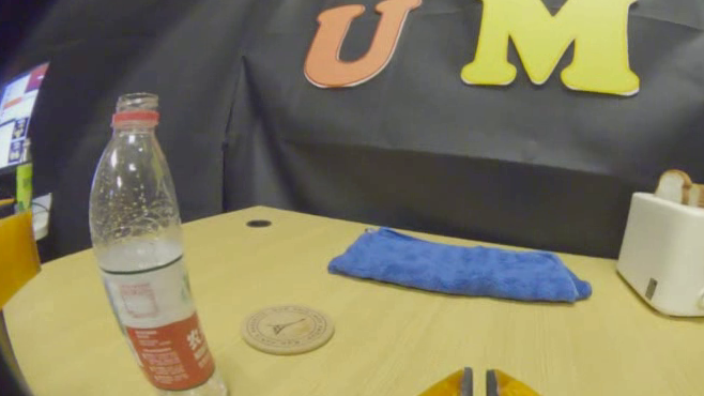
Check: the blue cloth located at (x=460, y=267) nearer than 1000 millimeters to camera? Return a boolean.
True
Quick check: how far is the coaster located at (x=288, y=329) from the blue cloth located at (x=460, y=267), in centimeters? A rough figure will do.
Approx. 25 centimeters
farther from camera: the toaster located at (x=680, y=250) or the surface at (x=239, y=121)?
The surface at (x=239, y=121)
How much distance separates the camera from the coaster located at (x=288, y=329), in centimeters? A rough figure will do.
Approx. 31 centimeters
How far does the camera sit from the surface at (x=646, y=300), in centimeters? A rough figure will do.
Approx. 32 centimeters
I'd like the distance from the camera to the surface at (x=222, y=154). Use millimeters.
Approx. 1234 millimeters
